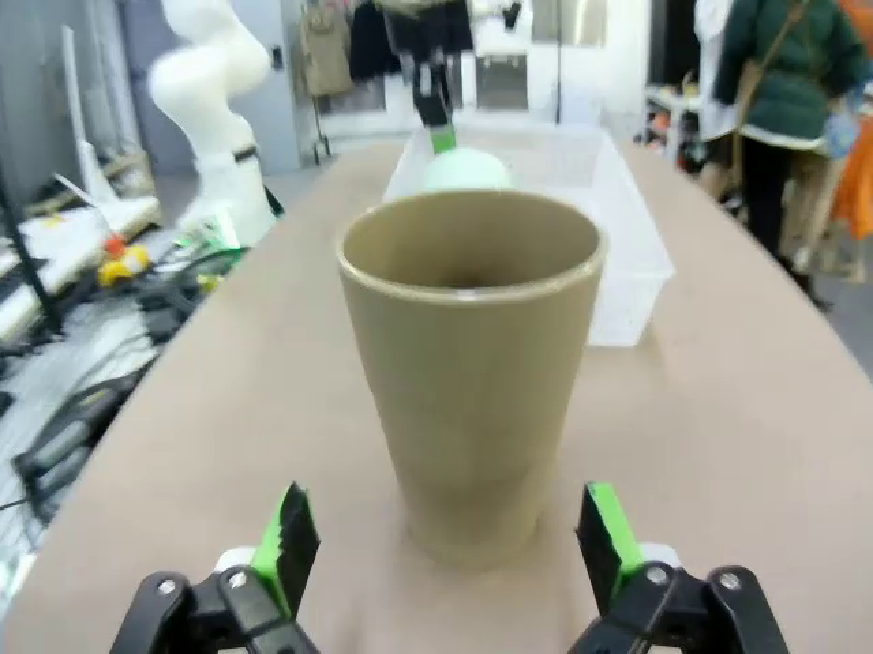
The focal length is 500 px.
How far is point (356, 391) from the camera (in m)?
0.329
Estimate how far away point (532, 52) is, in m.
3.426
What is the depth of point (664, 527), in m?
0.226
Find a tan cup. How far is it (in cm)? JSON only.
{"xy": [505, 327], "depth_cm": 12.9}
